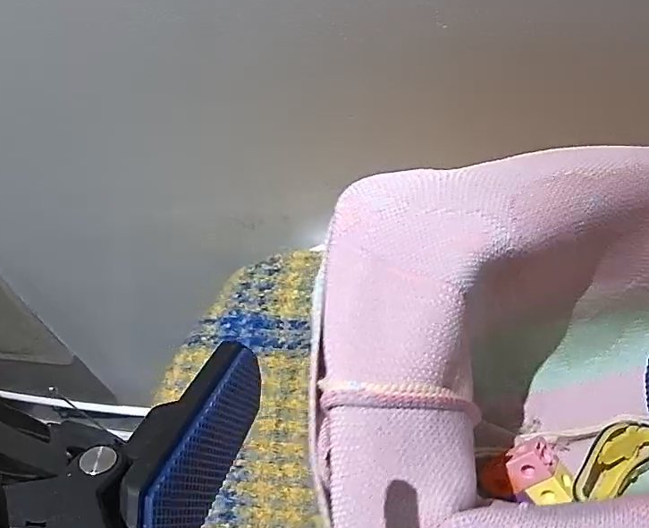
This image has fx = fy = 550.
Give a pixel on a soft pink fabric basket, and its distance along the optical axis in cm.
(549, 254), 25.4 cm

how much further is the surface at (247, 289) than the surface at (341, 371) from the cam
Give it in cm.
21.7 cm

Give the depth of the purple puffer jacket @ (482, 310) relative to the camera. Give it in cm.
Not in view

Length of the straight line joining the surface at (25, 319) and the surface at (574, 272)? Give it in cm.
64.4 cm

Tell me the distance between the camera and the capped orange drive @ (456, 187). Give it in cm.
Not in view

